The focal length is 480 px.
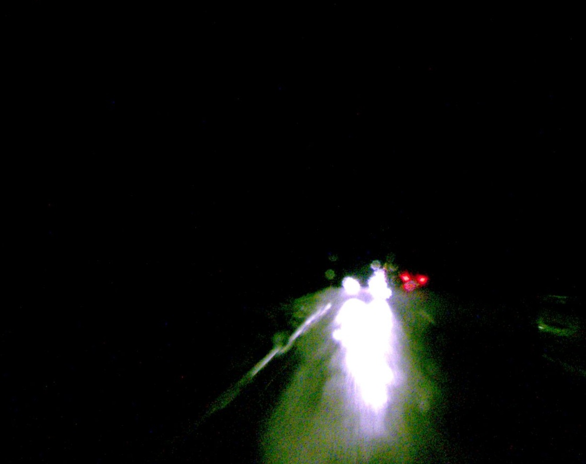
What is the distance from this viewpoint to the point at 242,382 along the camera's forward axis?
683 cm

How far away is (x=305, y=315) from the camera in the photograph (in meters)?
15.7

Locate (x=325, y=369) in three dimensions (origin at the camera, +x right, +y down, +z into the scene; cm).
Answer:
(56, 239, 820)

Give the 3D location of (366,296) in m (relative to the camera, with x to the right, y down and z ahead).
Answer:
(4.36, 3.80, 27.90)

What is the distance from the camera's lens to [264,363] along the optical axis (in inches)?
323

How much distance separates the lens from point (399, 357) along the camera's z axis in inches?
349

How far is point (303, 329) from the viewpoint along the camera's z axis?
13227 millimetres

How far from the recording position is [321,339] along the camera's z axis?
1175cm

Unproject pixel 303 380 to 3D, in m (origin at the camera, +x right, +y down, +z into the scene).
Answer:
(0.16, 2.33, 7.42)

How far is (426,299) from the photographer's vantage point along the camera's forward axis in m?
25.5

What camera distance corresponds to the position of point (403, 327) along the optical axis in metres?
13.3

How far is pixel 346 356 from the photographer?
30.3ft
